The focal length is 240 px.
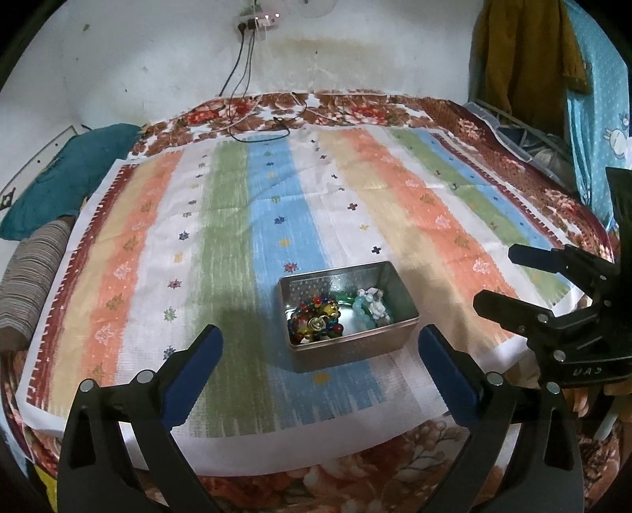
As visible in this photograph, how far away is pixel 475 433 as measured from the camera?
0.158 feet

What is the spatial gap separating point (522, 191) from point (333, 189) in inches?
27.31

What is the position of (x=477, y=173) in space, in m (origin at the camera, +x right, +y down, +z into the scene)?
(0.525, -0.289, 0.649)

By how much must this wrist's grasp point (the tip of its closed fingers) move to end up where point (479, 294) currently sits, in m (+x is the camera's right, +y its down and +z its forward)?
(0.096, -0.014, -0.008)

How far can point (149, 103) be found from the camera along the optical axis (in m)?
0.705

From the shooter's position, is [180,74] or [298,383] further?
[180,74]

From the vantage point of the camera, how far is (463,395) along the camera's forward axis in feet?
0.212

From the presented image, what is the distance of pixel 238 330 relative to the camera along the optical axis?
0.285 metres

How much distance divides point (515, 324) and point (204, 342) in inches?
6.14

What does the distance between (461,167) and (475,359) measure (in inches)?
26.01

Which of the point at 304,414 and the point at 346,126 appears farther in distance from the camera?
the point at 346,126

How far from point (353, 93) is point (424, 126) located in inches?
14.12

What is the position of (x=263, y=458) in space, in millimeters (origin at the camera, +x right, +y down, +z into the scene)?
(-57, 199, 179)

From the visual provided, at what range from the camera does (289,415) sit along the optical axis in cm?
21.5

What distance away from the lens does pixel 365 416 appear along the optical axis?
213 mm

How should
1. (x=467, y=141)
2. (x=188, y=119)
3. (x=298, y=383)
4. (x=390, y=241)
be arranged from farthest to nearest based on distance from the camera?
(x=467, y=141), (x=188, y=119), (x=390, y=241), (x=298, y=383)

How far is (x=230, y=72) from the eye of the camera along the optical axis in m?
0.741

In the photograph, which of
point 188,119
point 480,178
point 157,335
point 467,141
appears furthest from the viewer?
point 467,141

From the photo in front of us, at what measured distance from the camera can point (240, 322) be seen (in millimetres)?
293

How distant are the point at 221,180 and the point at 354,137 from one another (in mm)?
452

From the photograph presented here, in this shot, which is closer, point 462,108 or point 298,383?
point 298,383

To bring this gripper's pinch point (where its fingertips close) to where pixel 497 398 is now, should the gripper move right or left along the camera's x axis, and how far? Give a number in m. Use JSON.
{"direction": "right", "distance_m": 0.058}

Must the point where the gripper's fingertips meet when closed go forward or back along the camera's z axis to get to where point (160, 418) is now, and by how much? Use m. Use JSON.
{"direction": "back", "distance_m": 0.081}

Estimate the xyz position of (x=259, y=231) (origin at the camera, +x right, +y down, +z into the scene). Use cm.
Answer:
(-10.7, -5.0, 41.6)

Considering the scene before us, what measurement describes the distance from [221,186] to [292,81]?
2.312ft

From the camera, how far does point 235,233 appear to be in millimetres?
410

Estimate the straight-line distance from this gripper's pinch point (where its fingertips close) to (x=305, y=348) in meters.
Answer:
0.099
